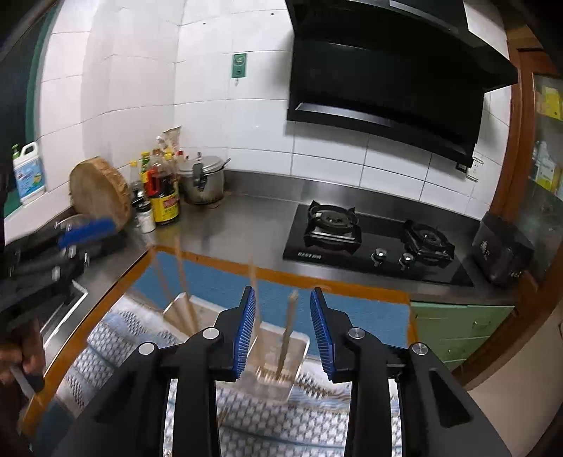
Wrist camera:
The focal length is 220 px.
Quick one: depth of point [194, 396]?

4.9 centimetres

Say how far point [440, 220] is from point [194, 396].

120.6 centimetres

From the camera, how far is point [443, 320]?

58.1 centimetres

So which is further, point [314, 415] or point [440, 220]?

Point [440, 220]

